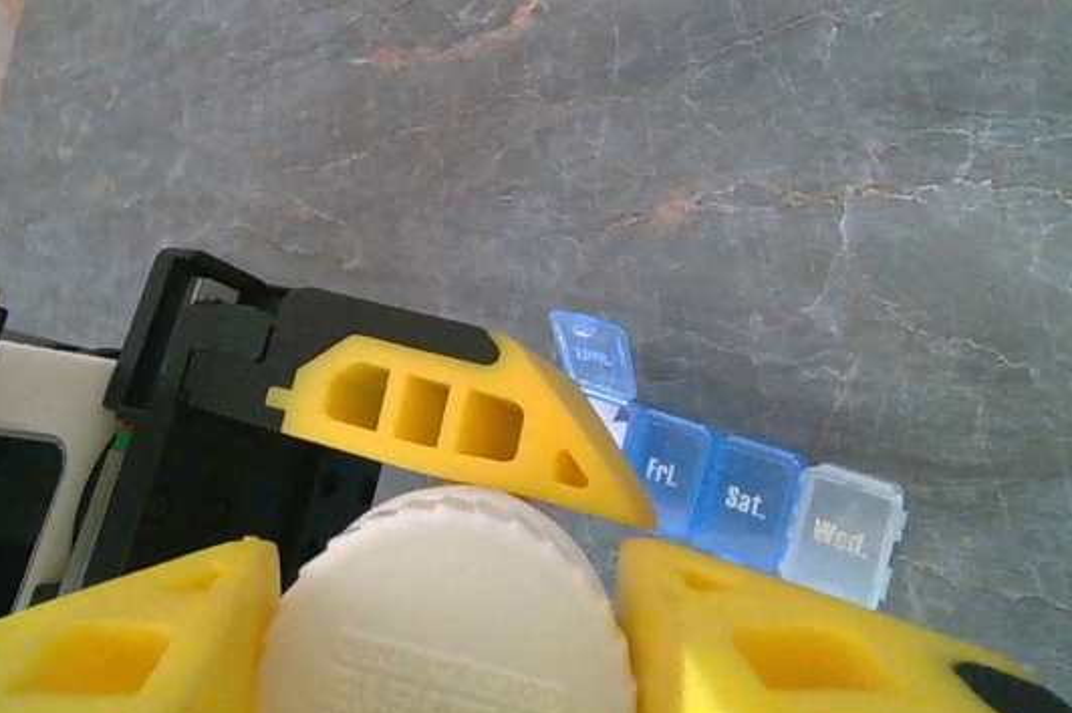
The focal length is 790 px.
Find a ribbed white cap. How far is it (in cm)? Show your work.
Location: (444, 665)
Edge pixels: (273, 628), (617, 628)
Apparent size = 617 − 273 = 344 px
Actual size ≈ 3.6 cm
Depth = focal length × actual size ÷ apparent size = 790 × 3.6 ÷ 344 = 8.3 cm
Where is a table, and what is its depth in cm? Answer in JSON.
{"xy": [605, 47], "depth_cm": 32.0}
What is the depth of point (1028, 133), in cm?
23.8
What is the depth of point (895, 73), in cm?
26.0
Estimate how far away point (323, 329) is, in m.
0.136
